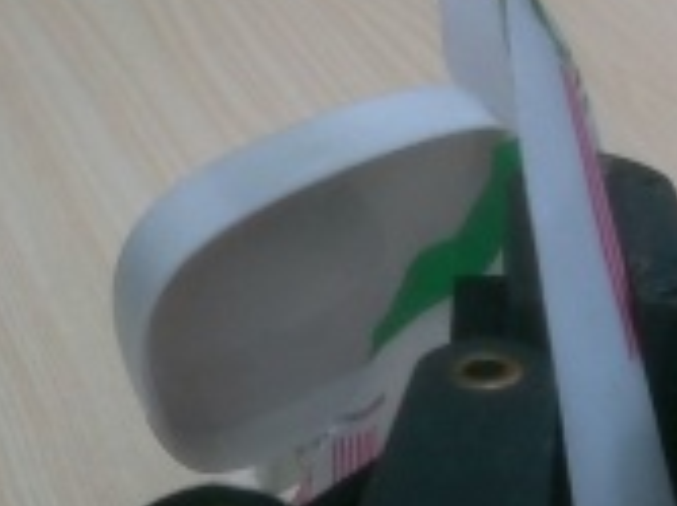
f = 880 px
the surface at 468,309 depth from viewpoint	8.6 cm.
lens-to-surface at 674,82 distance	40.0 cm.
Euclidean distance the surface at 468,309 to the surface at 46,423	23.6 cm.
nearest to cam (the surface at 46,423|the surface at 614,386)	The surface at 614,386.
